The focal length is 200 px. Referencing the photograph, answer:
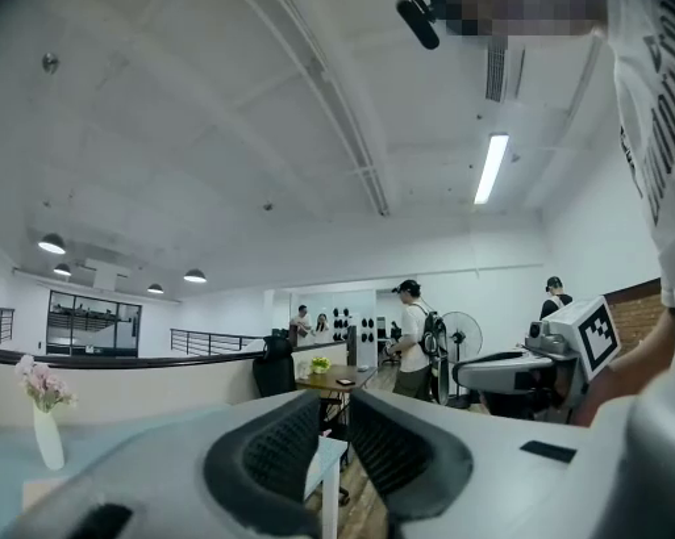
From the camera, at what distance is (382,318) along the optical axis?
5347mm

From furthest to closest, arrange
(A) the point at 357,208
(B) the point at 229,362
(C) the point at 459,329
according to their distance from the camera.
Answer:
(A) the point at 357,208 → (C) the point at 459,329 → (B) the point at 229,362

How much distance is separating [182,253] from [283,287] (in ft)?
11.74

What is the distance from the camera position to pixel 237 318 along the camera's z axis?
15.962ft

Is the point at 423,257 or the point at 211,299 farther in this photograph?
the point at 211,299

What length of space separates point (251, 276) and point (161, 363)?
420.2 cm

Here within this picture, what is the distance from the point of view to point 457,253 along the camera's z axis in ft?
10.36

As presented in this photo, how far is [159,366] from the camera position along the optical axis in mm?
677

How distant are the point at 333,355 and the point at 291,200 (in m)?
2.91

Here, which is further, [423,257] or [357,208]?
[357,208]

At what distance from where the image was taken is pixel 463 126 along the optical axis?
6.465 feet

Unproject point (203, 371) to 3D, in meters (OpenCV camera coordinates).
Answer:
(-0.757, 0.560, 0.885)

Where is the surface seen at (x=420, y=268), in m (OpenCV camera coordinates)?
(1.458, -0.028, 3.352)

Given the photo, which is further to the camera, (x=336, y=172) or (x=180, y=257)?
(x=180, y=257)

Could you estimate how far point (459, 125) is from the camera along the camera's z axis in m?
1.97

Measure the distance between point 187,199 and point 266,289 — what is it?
8.631ft

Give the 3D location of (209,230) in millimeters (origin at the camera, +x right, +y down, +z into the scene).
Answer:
(-3131, -1019, 4359)

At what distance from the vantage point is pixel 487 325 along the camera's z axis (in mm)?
2739

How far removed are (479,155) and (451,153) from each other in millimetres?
426

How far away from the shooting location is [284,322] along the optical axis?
5141 millimetres

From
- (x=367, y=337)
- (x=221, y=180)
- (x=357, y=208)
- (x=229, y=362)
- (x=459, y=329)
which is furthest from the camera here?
(x=367, y=337)

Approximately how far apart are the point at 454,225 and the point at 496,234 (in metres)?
0.77

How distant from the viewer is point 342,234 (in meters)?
4.10
